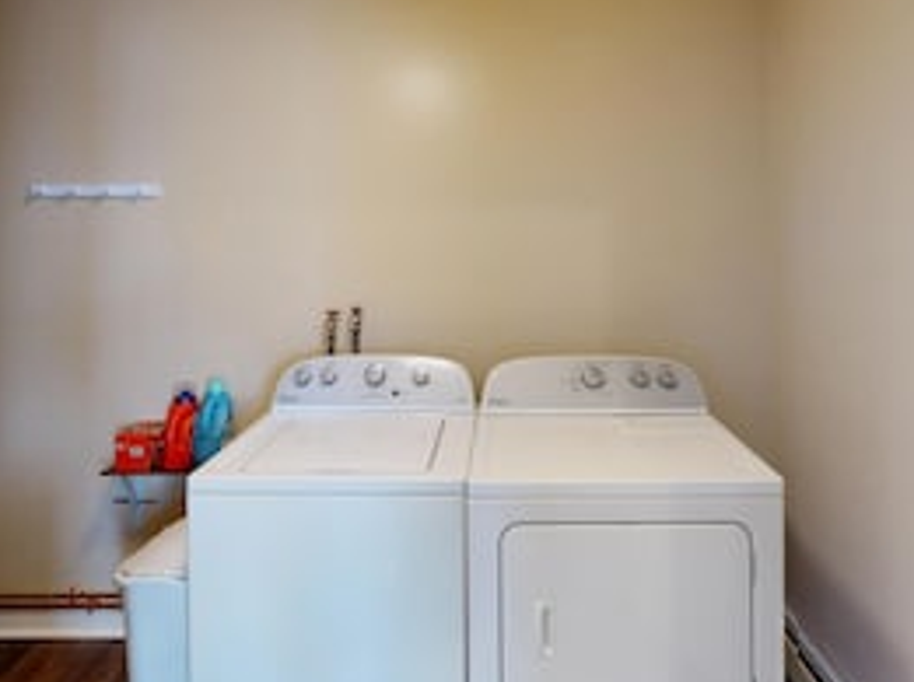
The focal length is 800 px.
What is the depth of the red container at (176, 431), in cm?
266.8
